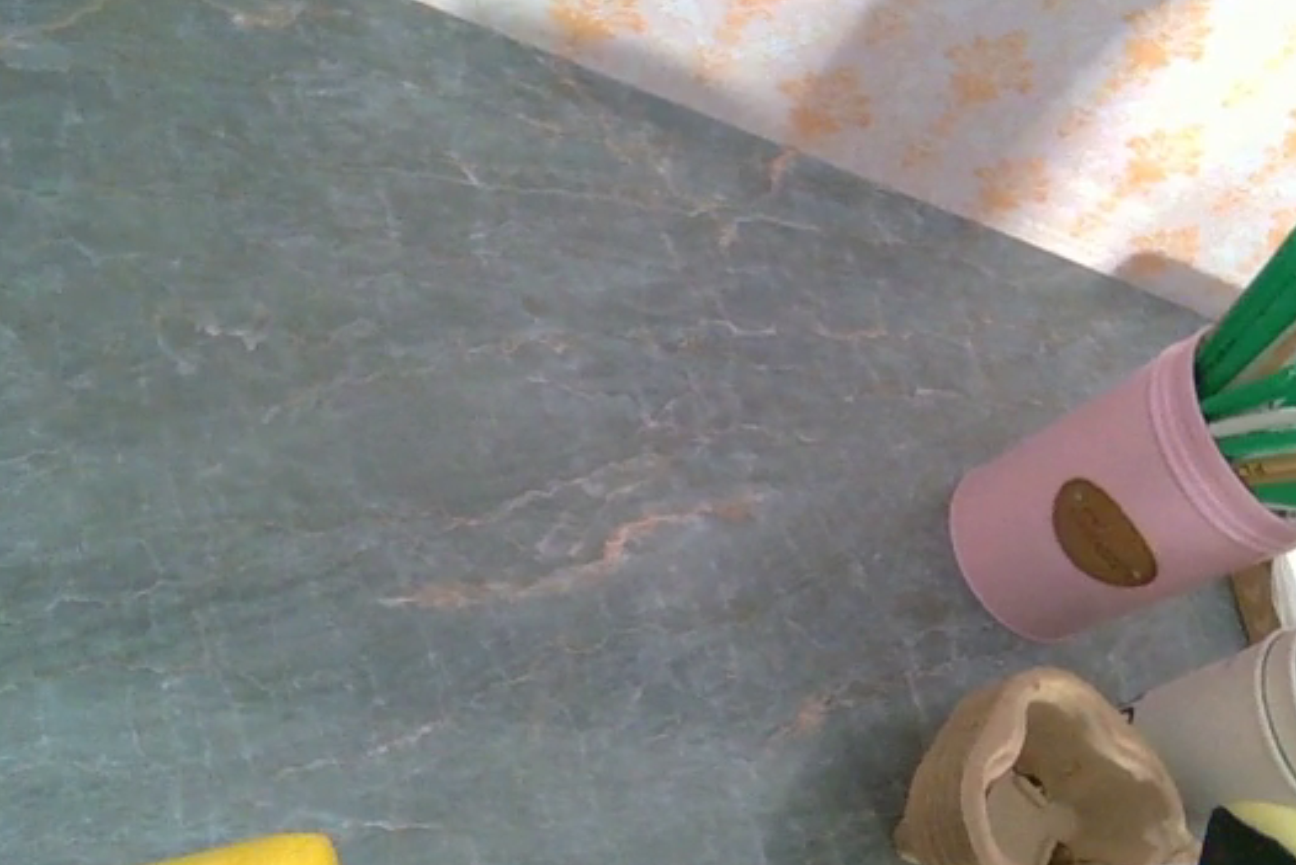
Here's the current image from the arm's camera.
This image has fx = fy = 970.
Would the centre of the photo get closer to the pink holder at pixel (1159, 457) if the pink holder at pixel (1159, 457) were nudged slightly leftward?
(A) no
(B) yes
(B) yes
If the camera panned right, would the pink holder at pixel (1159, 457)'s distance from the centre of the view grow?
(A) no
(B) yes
(A) no
